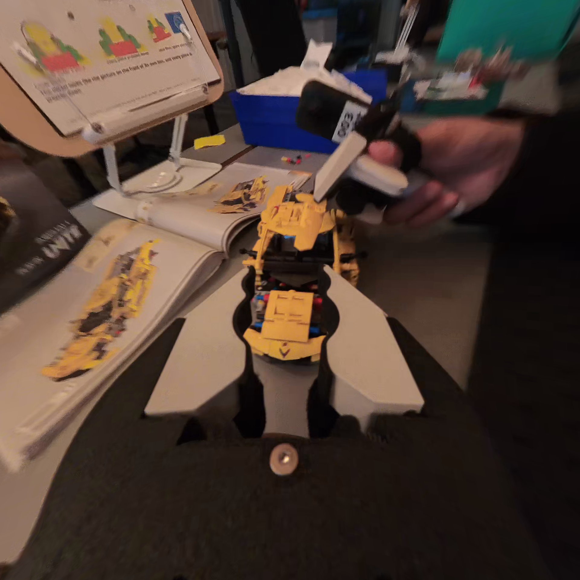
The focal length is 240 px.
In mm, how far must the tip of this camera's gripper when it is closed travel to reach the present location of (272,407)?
123

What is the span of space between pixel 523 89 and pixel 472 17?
503 mm

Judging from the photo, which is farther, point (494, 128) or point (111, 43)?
point (111, 43)

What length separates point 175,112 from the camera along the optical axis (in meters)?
0.385

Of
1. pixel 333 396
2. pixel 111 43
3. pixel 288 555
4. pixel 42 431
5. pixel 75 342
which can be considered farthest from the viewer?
pixel 111 43

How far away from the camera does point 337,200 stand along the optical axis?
0.668ft

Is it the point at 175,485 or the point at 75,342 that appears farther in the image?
the point at 75,342

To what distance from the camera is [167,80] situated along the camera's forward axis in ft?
1.230

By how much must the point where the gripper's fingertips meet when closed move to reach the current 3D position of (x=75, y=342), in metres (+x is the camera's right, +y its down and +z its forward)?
(-0.229, 0.071, 0.108)

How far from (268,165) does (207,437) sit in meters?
0.540

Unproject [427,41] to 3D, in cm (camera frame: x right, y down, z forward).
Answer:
(110.2, -198.8, 194.5)

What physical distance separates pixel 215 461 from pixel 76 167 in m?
2.112

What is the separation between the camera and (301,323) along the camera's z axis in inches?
8.12

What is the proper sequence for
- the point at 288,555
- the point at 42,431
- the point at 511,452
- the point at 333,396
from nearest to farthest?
the point at 288,555 < the point at 333,396 < the point at 511,452 < the point at 42,431

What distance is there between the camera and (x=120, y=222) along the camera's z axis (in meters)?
0.360

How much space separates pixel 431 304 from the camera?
250 millimetres

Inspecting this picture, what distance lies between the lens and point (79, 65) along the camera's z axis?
305 millimetres

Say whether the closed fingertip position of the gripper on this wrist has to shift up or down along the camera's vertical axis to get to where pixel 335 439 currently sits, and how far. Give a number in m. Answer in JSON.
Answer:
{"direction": "down", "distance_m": 0.047}

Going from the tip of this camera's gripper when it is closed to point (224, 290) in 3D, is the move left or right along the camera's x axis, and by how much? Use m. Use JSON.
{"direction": "left", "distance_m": 0.029}

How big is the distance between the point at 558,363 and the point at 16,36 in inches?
23.90

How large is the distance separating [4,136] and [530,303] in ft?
8.170

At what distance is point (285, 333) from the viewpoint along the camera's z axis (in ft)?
0.671

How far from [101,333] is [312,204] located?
0.262 m

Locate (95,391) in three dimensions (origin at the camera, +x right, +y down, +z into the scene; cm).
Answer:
(-18.1, 9.5, 22.7)

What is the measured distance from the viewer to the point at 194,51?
1.320ft

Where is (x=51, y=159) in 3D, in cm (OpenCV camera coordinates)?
(-253.8, -138.4, 259.0)
